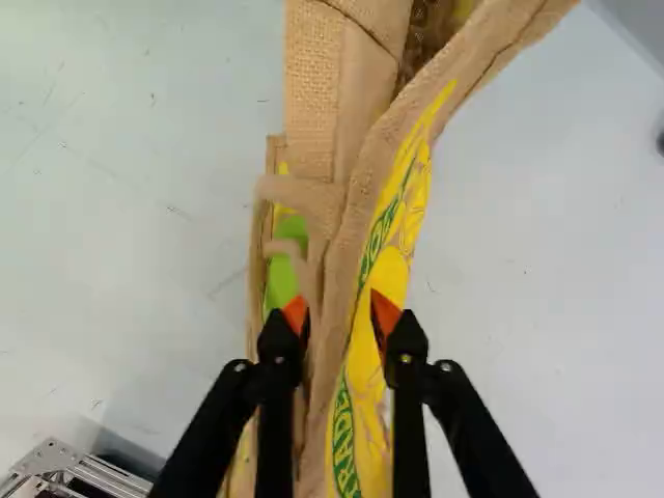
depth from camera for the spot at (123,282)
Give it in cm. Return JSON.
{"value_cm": 38.2}

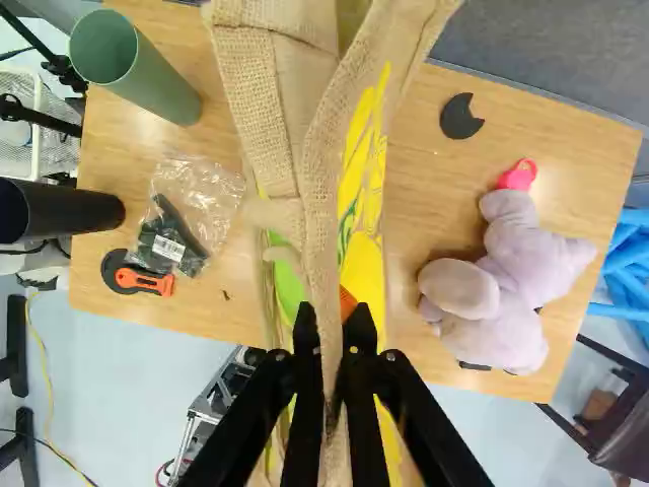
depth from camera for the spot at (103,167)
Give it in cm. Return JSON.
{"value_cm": 44.7}

